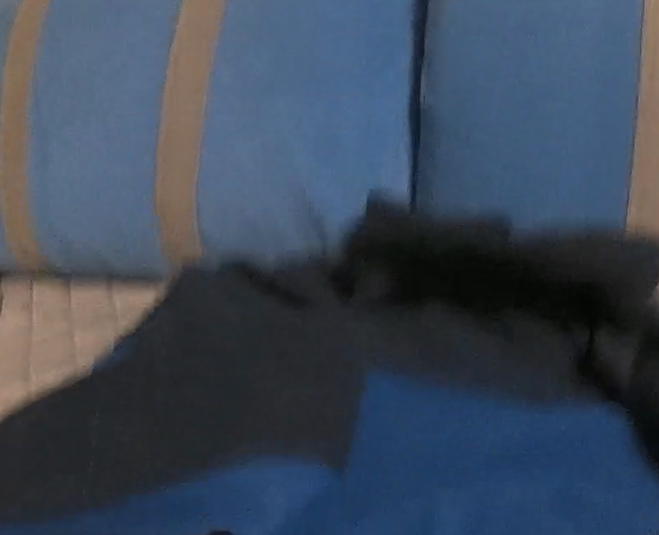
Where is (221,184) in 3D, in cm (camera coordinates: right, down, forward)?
(-9.0, -7.1, 51.0)

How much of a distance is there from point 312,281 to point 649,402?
0.257 metres

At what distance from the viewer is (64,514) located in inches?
10.54

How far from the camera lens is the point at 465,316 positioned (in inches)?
16.38

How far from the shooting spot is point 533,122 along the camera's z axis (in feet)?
1.370

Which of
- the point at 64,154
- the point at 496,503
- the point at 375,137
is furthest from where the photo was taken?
the point at 64,154

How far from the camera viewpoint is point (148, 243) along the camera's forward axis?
554 mm

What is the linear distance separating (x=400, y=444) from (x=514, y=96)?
25.5 centimetres

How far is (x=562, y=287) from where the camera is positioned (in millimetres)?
373

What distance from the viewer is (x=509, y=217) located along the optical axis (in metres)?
0.436

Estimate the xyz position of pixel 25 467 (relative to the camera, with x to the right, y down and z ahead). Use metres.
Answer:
(-0.169, 0.097, 0.296)

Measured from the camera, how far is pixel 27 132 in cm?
55.8

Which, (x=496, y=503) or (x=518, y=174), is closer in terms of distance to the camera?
(x=496, y=503)

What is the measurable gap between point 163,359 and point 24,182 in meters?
0.339

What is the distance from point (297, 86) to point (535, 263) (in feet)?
0.785

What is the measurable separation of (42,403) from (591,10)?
0.437 meters

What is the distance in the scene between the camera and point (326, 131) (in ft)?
1.586

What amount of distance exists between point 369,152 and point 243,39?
14.7 cm

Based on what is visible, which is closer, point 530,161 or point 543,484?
point 543,484

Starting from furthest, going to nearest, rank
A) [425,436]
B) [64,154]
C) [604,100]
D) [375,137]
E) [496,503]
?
[64,154] → [375,137] → [604,100] → [425,436] → [496,503]

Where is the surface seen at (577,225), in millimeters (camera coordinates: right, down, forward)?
(172, -34, 415)

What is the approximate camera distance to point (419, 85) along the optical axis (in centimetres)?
48.5

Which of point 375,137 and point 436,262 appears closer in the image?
point 436,262
